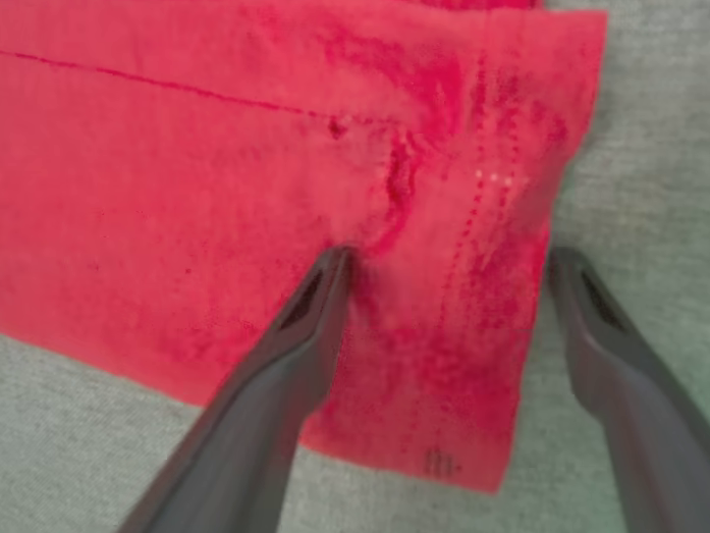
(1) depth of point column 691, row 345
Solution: 78 mm
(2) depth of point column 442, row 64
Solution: 82 mm
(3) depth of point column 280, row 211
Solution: 108 mm
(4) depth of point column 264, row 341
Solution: 86 mm
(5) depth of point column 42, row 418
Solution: 151 mm
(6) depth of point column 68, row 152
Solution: 127 mm
